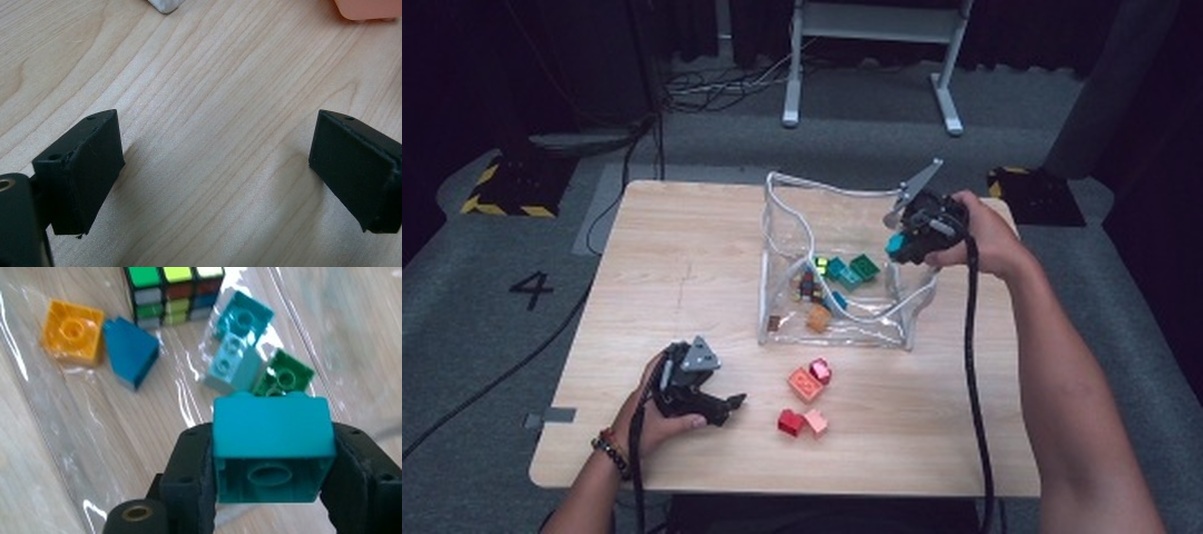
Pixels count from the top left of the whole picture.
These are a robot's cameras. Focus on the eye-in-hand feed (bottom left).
the teal brick @ (271, 448) how wide
I need it in centimeters. Roughly is fine. Answer: The teal brick @ (271, 448): about 3 centimetres.
From the camera's point of view, which is nearer: the puzzle cube @ (167, 267) or the green brick @ (286, 377)? Answer: The puzzle cube is nearer.
In terms of distance to the camera, which is greater: the dark blue wedge @ (131, 351) or the teal brick @ (271, 448)? Answer: That would be the dark blue wedge.
